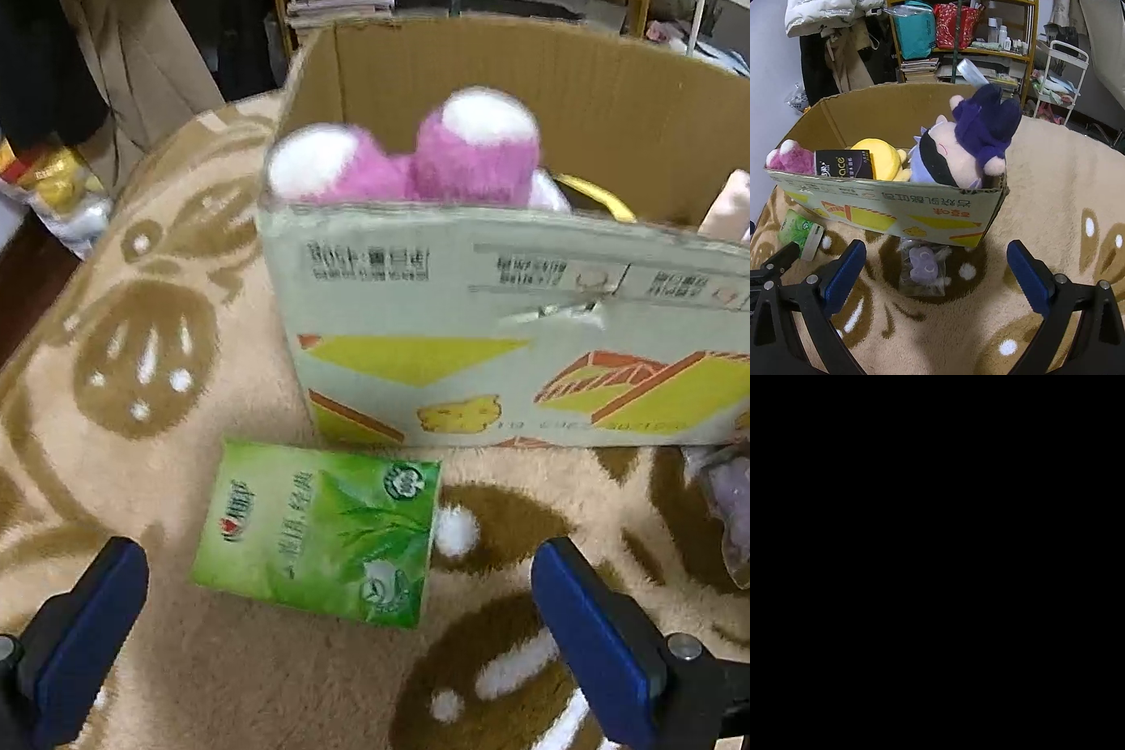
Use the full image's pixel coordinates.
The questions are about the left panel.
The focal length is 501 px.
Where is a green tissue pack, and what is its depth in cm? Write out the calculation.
Location: (318, 532)
Opposite edges: (303, 610), (329, 450)
Size in the image = √((329 - 303)² + (610 - 450)²) = 162 px
Real size ≈ 5.1 cm
Depth = focal length · real size / size in the image = 501 · 5.1 / 162 = 15.8 cm
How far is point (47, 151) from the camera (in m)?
0.699
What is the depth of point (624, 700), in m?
0.061
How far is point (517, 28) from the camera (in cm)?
15.6
